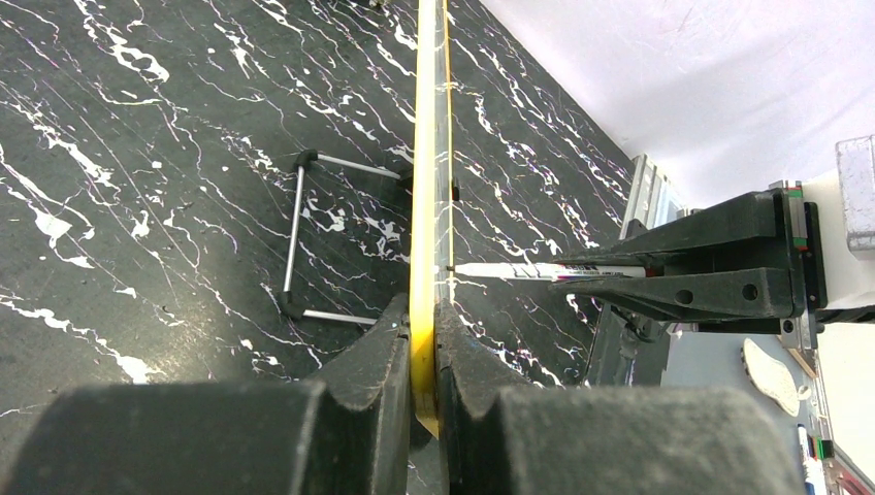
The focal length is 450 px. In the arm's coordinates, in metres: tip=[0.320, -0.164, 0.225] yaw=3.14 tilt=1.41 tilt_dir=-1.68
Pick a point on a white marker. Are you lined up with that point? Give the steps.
White marker: pixel (537, 271)
Going straight down, the gripper lands at: (256, 400)
Gap right in the image ~ 0.121 m
Gap up in the image ~ 0.067 m
Image right, in the arm's axes = (cos(yaw), sin(yaw)) = (cos(3.14), sin(3.14)) = (-1.000, 0.002)
Image up, in the arm's axes = (-sin(yaw), cos(yaw)) = (-0.002, -1.000)
Move = gap right * image right + gap up * image up = 0.121 * (-1.000, 0.002) + 0.067 * (-0.002, -1.000) = (-0.121, -0.067) m
Target = tip + move = (0.320, -0.164) + (-0.121, -0.067) = (0.199, -0.231) m
Distance to move = sqrt((-0.121)**2 + (-0.067)**2) = 0.138 m
Lined up (within 0.02 m)? 0.138 >= 0.02, so no
